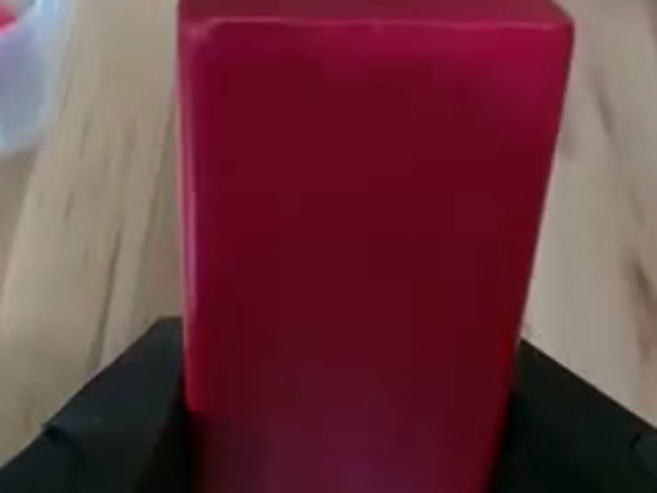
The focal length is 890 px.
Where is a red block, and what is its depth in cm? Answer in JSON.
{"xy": [373, 53], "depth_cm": 6.7}
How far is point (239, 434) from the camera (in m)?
0.08
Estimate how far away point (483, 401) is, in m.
0.08
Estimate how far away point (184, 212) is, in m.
0.07
